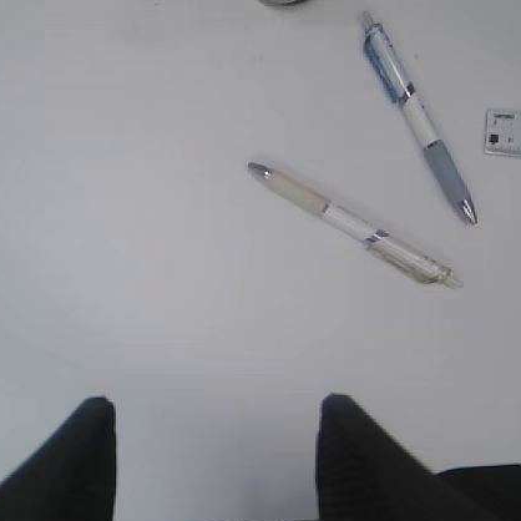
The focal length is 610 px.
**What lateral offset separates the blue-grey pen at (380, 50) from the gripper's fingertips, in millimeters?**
104 to the right

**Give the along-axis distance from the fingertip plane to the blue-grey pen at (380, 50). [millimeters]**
307

